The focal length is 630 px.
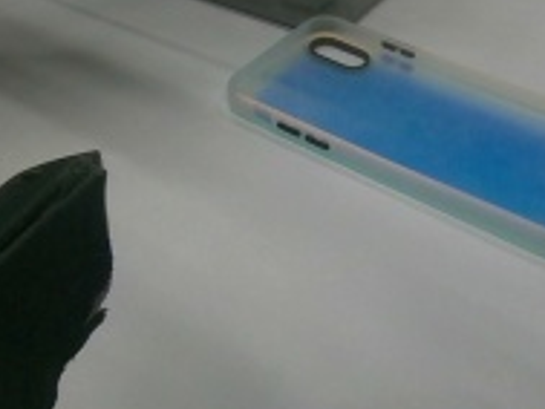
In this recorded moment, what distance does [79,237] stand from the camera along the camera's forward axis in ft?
0.27

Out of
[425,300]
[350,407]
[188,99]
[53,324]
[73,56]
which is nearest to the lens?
[53,324]

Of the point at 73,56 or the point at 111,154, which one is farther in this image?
the point at 73,56

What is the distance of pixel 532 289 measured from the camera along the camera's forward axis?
7.44 inches

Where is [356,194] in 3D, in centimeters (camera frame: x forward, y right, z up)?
(22.0, 3.0, 0.4)

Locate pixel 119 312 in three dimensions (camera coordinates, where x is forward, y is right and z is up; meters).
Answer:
(0.189, -0.044, -0.031)

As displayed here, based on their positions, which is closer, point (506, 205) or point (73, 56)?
point (506, 205)

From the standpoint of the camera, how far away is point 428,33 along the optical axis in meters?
0.29

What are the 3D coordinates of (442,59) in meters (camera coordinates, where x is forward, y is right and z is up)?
(0.273, 0.077, 0.065)

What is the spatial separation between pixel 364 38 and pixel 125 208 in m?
0.14

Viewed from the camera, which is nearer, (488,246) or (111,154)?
(488,246)

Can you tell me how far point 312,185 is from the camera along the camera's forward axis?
22.4 centimetres

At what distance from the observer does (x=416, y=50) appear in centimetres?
27.7

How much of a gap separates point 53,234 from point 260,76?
20.7cm

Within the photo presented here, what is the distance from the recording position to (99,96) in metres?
0.27

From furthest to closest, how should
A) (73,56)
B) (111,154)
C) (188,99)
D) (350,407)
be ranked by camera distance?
1. (73,56)
2. (188,99)
3. (111,154)
4. (350,407)

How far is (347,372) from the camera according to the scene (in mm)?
173

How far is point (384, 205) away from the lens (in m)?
0.22

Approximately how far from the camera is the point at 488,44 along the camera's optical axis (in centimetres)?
28.6

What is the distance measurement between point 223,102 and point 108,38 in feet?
0.25

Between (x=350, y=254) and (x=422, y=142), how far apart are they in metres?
0.06

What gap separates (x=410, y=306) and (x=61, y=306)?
0.13 metres

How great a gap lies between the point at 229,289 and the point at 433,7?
198mm
